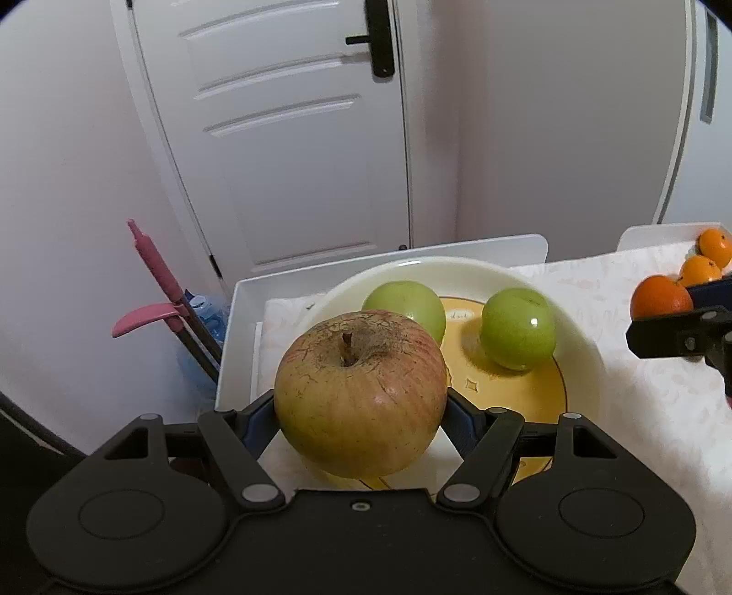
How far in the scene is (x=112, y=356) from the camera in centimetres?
60.8

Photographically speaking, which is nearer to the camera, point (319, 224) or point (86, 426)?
point (86, 426)

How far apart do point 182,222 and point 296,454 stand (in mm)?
1116

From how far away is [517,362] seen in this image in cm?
18.9

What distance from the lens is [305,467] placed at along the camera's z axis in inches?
6.89

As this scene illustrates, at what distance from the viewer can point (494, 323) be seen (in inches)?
7.46

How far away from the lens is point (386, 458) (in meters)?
0.109

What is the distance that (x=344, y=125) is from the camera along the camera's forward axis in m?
0.925

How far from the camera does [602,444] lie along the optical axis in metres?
0.069

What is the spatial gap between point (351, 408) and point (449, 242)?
130.0 centimetres

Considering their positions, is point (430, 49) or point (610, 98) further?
point (430, 49)

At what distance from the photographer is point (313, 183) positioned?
1.052 m

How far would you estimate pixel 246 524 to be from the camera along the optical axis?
2.00 inches

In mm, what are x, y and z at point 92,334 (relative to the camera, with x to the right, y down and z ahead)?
(-562, 36, 551)

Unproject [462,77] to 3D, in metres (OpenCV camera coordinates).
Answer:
(0.309, -0.729, 0.821)

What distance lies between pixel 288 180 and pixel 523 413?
40.75 inches

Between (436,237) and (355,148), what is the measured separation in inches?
19.04

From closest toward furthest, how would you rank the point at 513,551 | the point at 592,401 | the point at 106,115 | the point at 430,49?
the point at 513,551 < the point at 592,401 < the point at 106,115 < the point at 430,49

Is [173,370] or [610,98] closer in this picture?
[610,98]

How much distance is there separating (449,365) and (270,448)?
4.90 inches

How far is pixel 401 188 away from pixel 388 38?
520 millimetres

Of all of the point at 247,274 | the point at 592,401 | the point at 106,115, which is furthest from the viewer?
the point at 247,274

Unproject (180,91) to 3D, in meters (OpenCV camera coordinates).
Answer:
(-0.536, -0.668, 0.742)
